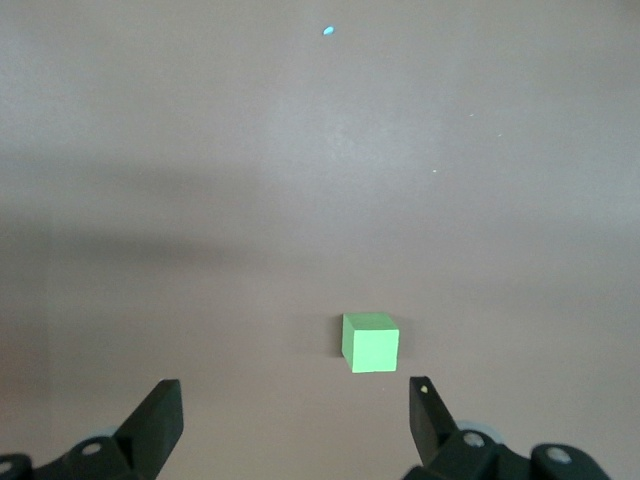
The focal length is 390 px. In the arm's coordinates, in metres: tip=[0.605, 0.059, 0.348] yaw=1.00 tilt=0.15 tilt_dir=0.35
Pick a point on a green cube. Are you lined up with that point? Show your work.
Green cube: pixel (370, 334)
Spot straight below the gripper: (278, 232)
Error right in the image ≈ 0.110 m
Error up in the image ≈ -0.125 m
Image right, in the arm's axes = (cos(yaw), sin(yaw)) = (cos(1.00), sin(1.00)) = (0.540, 0.841)
Image up, in the arm's axes = (-sin(yaw), cos(yaw)) = (-0.841, 0.540)
Move = error right × image right + error up × image up = 0.110 × (0.540, 0.841) + (-0.125) × (-0.841, 0.540) = (0.165, 0.025) m
Target = tip + move = (0.605, 0.059) + (0.165, 0.025) = (0.770, 0.084) m
Distance to move = √(0.165² + 0.025²) = 0.167 m
Lined up (within 0.02 m)? 0.167 ≥ 0.02, so no
